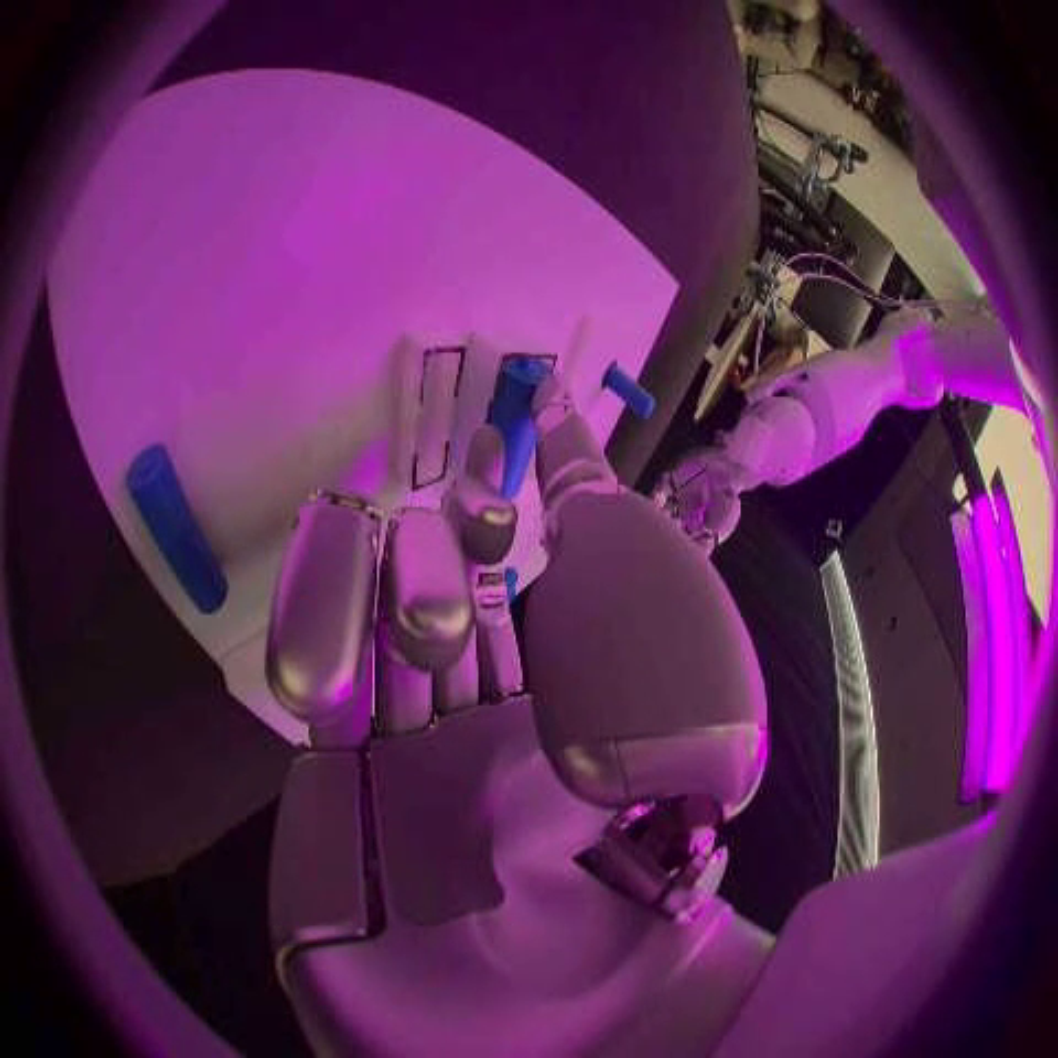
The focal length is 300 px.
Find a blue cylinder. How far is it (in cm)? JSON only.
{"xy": [640, 402], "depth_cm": 20.3}
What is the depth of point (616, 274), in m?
0.161
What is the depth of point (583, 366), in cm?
19.4
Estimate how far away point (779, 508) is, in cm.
199.6
